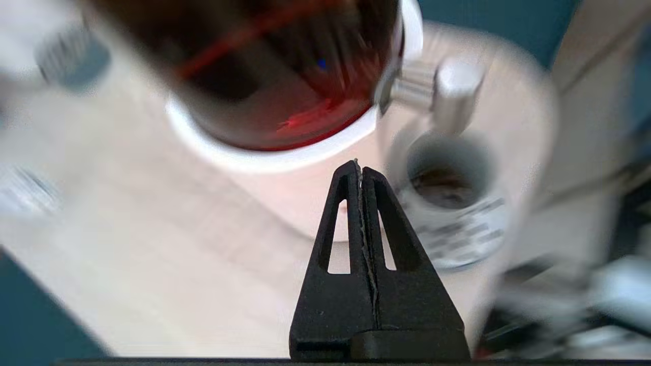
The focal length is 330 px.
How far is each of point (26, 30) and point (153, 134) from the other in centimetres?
35.0

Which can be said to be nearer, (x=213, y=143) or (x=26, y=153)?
(x=213, y=143)

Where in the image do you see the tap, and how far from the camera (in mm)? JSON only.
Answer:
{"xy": [452, 87], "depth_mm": 192}

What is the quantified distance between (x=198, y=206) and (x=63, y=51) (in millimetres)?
506

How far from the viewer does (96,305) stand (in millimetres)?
484

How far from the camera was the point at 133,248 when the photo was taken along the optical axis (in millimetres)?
509

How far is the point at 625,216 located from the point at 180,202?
2.042 feet

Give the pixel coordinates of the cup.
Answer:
(447, 173)

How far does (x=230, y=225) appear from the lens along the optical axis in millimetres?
487

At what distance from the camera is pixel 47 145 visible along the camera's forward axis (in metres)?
0.644

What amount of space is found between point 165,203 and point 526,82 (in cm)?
58.2

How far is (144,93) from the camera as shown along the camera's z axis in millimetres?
640

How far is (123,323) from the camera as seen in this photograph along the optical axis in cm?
46.4

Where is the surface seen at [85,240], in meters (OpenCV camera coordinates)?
(-0.395, 0.087, 0.535)

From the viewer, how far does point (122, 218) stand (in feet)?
1.754

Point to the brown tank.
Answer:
[284, 66]

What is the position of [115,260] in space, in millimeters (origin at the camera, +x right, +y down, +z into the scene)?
(-327, 113, 508)

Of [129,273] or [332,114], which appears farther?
[129,273]

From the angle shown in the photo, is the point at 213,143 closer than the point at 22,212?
Yes

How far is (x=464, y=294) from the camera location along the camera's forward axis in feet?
1.252
